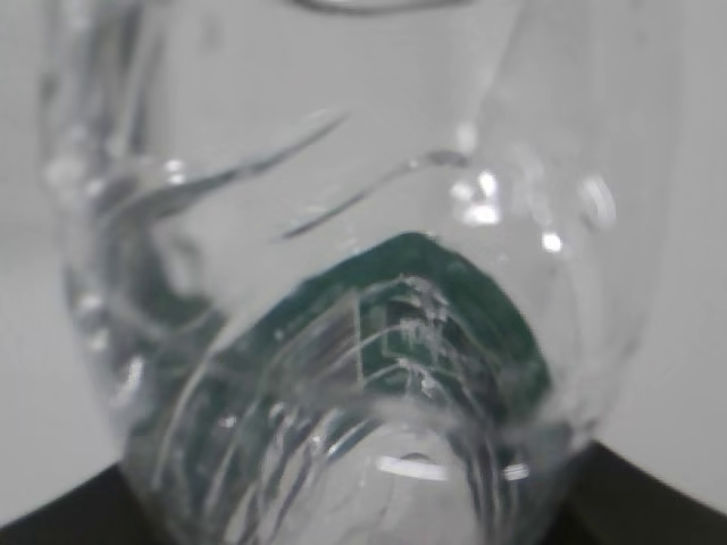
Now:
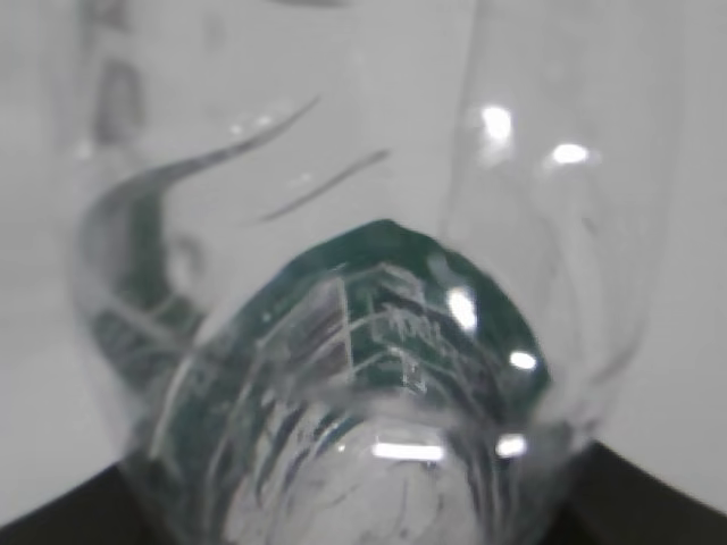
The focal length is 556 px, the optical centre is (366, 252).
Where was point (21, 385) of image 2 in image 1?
out of view
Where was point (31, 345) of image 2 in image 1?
[1, 266]
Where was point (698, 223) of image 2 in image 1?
[674, 297]
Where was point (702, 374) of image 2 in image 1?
[645, 440]
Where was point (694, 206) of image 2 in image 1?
[675, 280]
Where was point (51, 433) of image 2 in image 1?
[0, 359]
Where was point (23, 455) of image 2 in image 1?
out of view
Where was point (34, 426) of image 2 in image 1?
out of view
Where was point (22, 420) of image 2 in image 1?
out of view
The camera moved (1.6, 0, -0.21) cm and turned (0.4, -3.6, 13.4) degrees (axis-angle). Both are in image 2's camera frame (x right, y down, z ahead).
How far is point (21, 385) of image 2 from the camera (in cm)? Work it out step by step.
In image 1: out of view, so can't triangulate
Depth by eye ~ 26.7 cm
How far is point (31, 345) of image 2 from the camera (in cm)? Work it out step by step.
In image 1: (1, 266)
Lens distortion: small
With the camera's turn undone = (1, 266) rotated by (-0.4, 3.6, -13.4) degrees = (61, 346)
Shift in x = 61 - 31 = 30 px
Pixels from centre = 61 - 366 = -305 px
Depth = (focal length * move right - pixels from centre * move ahead) / shift = (556 * 1.6 - (-305) * (-0.21)) / 30 = (889.6 - 64.05) / 30 = 825.55 / 30 = 27.5 cm
